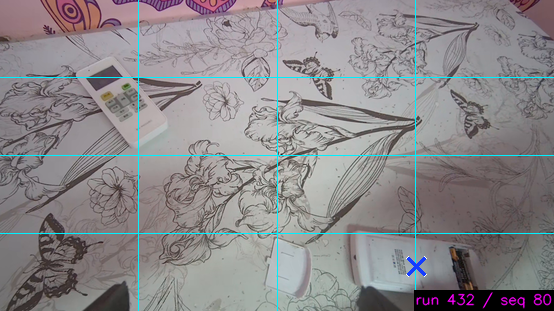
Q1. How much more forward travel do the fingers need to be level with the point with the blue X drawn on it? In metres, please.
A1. 0.120 meters.

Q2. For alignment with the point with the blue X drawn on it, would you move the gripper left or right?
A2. Right.

